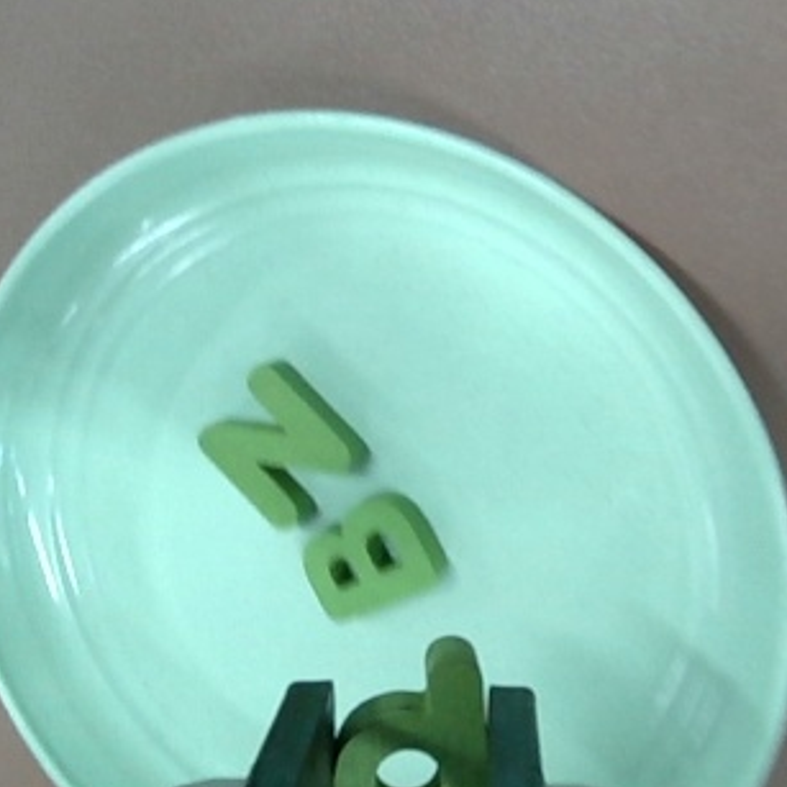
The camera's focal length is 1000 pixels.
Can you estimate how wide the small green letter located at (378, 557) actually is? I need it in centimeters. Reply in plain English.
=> The real width of the small green letter located at (378, 557) is roughly 3.0 cm.
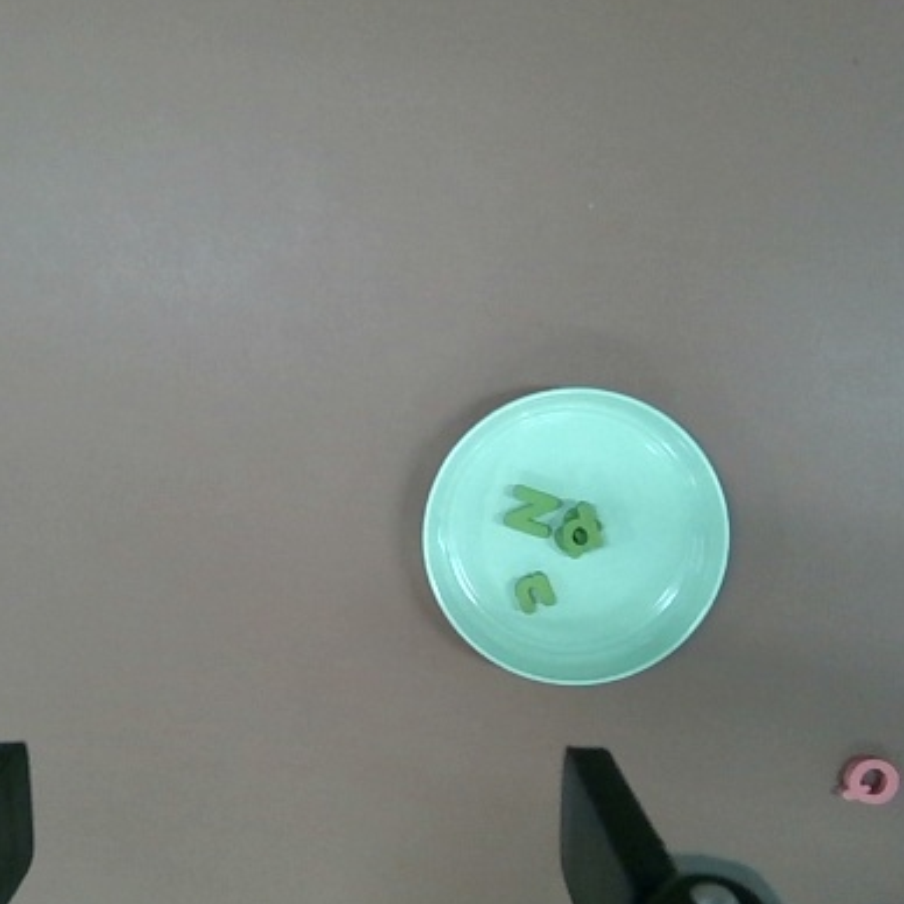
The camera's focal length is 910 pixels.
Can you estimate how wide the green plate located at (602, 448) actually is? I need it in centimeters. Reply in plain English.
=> The real width of the green plate located at (602, 448) is roughly 19.8 cm.
